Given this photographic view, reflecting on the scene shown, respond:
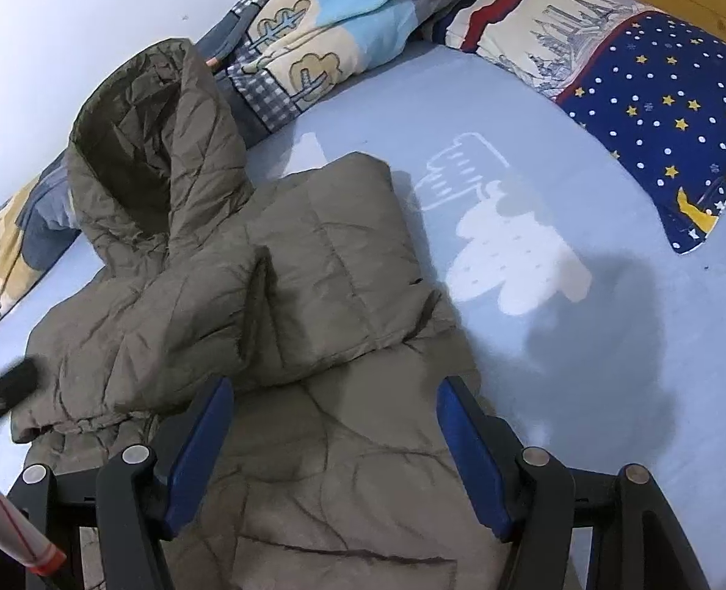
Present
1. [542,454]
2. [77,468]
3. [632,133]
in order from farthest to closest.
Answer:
[632,133]
[77,468]
[542,454]

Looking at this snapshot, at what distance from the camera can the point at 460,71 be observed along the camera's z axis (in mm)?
480

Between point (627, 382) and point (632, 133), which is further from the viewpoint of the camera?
point (632, 133)

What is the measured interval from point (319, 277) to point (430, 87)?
14.59 inches

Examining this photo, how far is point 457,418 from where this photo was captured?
101mm

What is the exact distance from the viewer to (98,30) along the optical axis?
584 mm

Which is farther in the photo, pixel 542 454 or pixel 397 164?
pixel 397 164

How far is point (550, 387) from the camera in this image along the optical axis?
22.9 centimetres

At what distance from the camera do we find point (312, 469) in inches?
8.62

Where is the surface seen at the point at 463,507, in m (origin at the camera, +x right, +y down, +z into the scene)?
(0.058, 0.119, 0.180)

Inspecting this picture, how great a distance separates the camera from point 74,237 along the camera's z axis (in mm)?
577

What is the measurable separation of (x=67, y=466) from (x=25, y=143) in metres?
1.019

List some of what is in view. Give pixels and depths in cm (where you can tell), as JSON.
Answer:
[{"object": "sheet", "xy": [585, 379], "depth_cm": 22.4}, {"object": "starry blue pillow", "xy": [664, 110]}]

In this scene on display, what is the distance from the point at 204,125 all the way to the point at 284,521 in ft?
1.315

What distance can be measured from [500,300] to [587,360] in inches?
3.25

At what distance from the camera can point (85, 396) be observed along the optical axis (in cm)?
25.1

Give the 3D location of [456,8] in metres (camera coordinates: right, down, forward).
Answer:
(0.173, -0.486, 0.491)

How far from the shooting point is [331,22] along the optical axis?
1.462 ft
